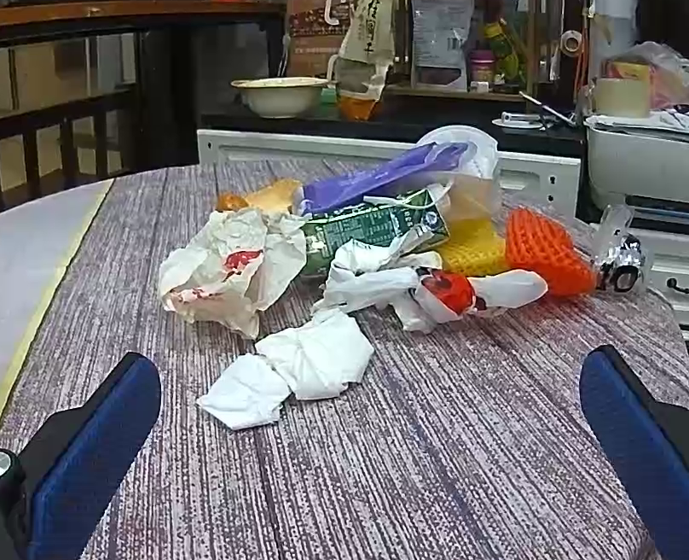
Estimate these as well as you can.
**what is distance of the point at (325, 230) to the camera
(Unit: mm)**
About 389 millimeters.

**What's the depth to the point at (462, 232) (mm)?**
I'd say 451 millimeters.

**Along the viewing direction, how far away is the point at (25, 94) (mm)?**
1230 millimeters from the camera.

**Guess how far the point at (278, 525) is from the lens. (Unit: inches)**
That's 8 inches.

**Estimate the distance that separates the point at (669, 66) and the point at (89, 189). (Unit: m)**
About 1.01 meters, straight-line.

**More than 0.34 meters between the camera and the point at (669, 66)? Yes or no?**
yes

